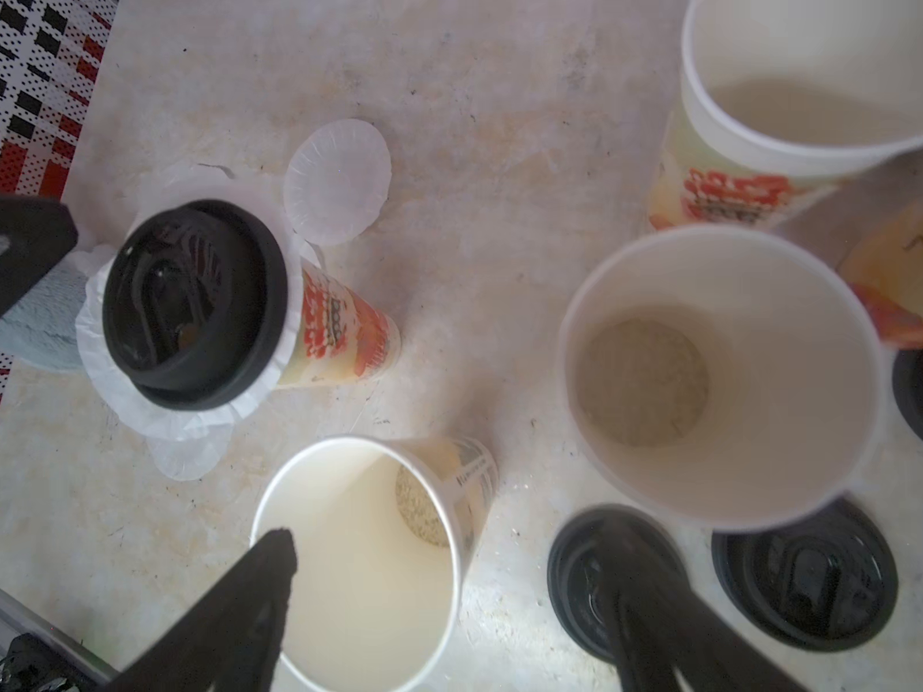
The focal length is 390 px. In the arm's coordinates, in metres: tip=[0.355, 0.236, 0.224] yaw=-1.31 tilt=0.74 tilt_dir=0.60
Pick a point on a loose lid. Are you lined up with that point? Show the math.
Loose lid: pixel (571, 574)
Going straight down, the gripper lands at: (525, 475)
Error right in the picture ≈ 0.030 m
Error up in the picture ≈ -0.058 m
Picture right, in the arm's axes = (cos(yaw), sin(yaw)) = (cos(-1.31), sin(-1.31)) = (0.258, -0.966)
Picture up, in the arm's axes = (-sin(yaw), cos(yaw)) = (0.966, 0.258)
Move = error right × picture right + error up × picture up = 0.030 × (0.258, -0.966) + (-0.058) × (0.966, 0.258) = (-0.048, -0.044) m
Target = tip + move = (0.355, 0.236) + (-0.048, -0.044) = (0.307, 0.192) m
Distance to move = √((-0.048)² + (-0.044)²) = 0.065 m
Lined up (within 0.02 m)? 0.065 ≥ 0.02, so no
